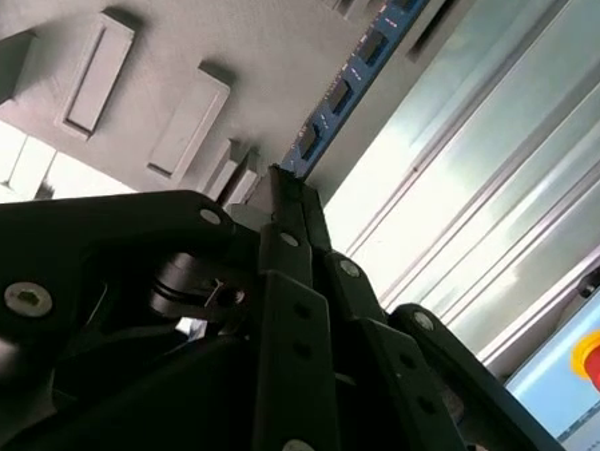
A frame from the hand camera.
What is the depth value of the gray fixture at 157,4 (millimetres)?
226 millimetres
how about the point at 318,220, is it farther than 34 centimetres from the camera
no
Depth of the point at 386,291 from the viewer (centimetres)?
31.2 centimetres
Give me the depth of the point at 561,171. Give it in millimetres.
283 millimetres
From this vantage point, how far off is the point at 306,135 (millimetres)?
169 millimetres
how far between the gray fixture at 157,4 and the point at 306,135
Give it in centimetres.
10.9 centimetres
